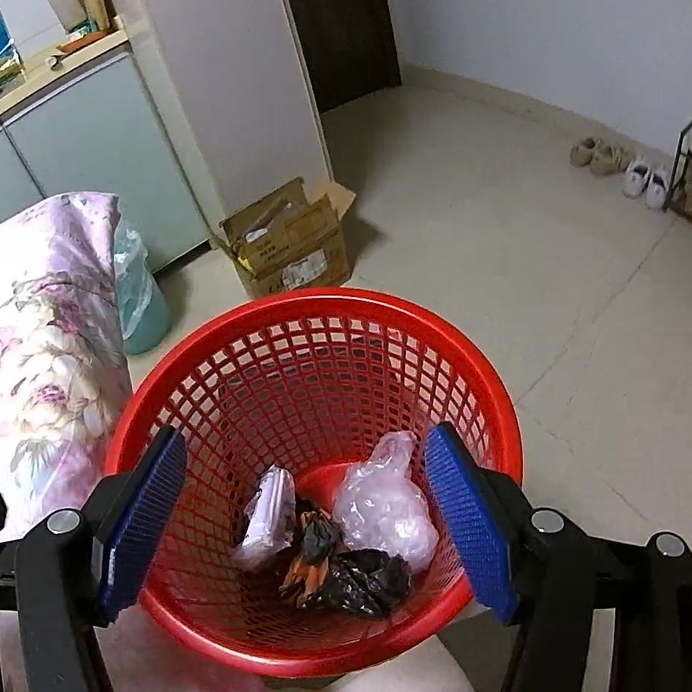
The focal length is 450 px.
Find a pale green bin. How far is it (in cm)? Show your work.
Location: (141, 294)
Edge pixels: (129, 223), (151, 349)
Size in pixels = sqrt((151 - 129)^2 + (349 - 223)^2) = 128 px
Real size ≈ 33.8 cm
Depth = focal length * real size / size in pixels = 450 * 33.8 / 128 = 118.8 cm
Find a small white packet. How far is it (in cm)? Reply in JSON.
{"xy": [270, 515], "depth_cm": 27.6}
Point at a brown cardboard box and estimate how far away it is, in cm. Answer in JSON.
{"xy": [292, 250], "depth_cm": 106.3}
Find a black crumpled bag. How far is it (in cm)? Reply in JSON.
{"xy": [362, 585], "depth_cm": 22.4}
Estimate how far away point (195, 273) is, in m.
1.39
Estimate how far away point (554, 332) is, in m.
0.95
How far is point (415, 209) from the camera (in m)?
1.36
